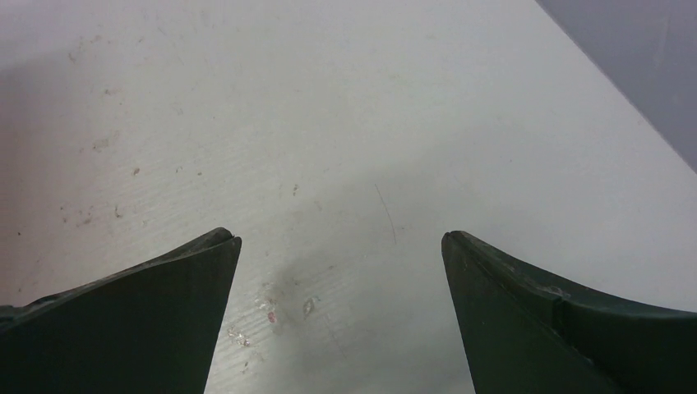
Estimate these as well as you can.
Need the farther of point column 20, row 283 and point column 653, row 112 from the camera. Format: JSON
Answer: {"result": "point column 653, row 112"}
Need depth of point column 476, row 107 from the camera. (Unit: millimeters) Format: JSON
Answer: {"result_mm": 231}
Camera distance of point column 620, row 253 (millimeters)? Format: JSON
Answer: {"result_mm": 190}
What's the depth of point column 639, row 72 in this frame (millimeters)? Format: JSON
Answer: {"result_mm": 235}
